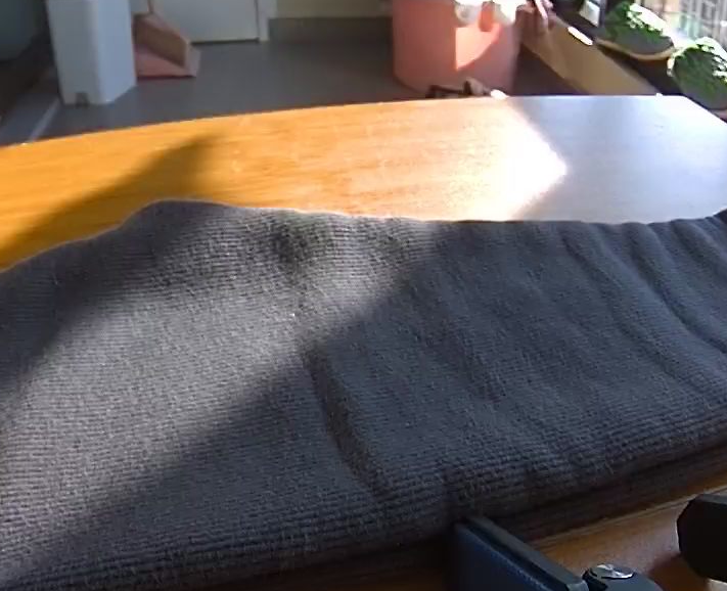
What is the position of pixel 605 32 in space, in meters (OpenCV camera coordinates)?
(0.616, -0.639, 1.743)

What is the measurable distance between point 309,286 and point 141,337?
52 millimetres

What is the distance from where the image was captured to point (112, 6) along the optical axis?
1.878 meters

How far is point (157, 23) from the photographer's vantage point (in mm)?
2149

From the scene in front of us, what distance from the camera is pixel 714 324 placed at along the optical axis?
223 mm

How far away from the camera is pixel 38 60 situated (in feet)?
6.652

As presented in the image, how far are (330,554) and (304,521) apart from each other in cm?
1.0

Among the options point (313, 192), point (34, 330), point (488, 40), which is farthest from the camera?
point (488, 40)

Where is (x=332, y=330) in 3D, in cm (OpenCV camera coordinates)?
(-0.8, 1.0, 21.3)

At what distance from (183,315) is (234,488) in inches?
2.48

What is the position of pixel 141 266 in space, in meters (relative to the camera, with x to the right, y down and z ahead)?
(-0.066, -0.009, 0.223)

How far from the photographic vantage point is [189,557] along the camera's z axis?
15.0 centimetres

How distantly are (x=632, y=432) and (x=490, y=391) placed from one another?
0.130ft

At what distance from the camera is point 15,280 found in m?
0.213

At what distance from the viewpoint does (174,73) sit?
215.8cm

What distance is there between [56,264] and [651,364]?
179 millimetres

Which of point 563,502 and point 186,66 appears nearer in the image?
point 563,502

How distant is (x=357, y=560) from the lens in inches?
6.18

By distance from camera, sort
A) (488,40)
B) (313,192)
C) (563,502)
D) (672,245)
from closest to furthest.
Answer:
1. (563,502)
2. (672,245)
3. (313,192)
4. (488,40)

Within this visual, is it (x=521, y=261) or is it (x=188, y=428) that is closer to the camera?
(x=188, y=428)

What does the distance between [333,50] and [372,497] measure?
7.647 feet

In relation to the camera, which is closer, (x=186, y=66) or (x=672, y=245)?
(x=672, y=245)

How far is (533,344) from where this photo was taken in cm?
21.5
